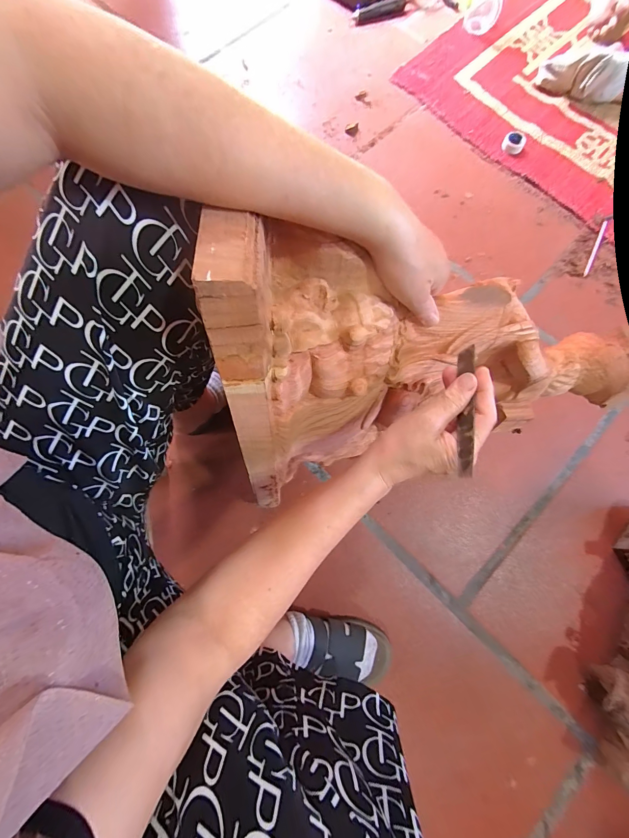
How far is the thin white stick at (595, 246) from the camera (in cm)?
72.7
